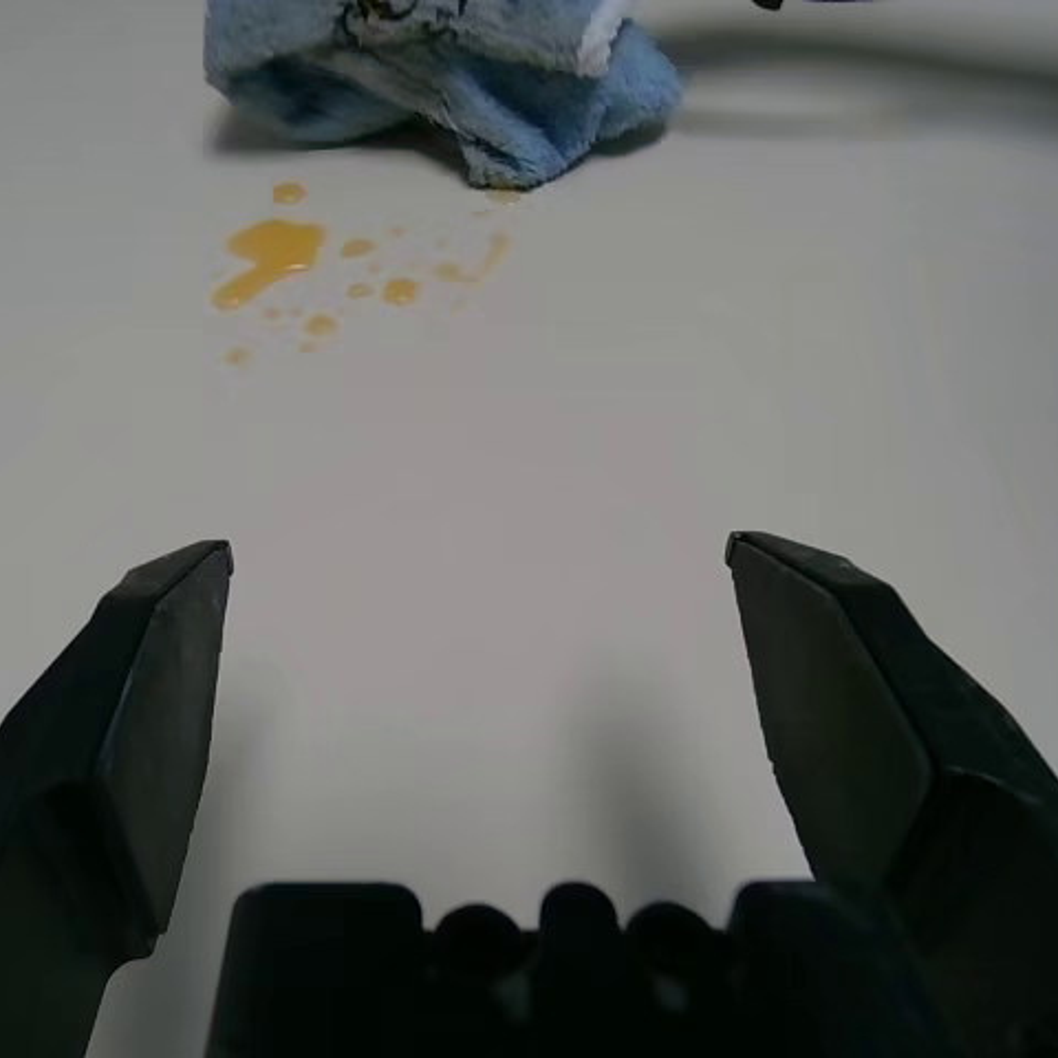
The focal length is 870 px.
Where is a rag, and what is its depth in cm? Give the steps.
Pixel: (530, 82)
Opposite edges: (223, 94), (679, 94)
Size in pixels = 679 - 223 = 456 px
Actual size: about 17.8 cm
Distance = focal length * actual size / size in pixels = 870 * 17.8 / 456 = 34.0 cm
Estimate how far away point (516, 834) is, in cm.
16.8
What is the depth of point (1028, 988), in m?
0.071
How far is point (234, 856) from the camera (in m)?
0.169
